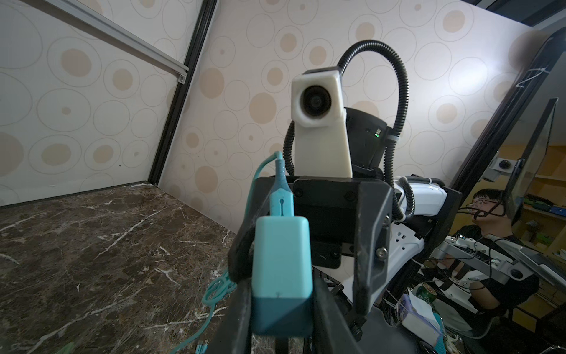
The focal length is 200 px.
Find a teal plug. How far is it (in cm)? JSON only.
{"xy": [281, 206], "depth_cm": 10.9}
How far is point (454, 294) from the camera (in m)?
1.079
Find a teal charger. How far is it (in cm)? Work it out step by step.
Position in the image: (281, 260)
Edges: (254, 245), (309, 245)
Size in pixels = 309 - 254 = 55 px
True size: about 2.6 cm
Distance = focal length * true size / size in pixels = 200 * 2.6 / 55 = 9.5 cm
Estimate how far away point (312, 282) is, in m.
0.090
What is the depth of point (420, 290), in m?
0.783
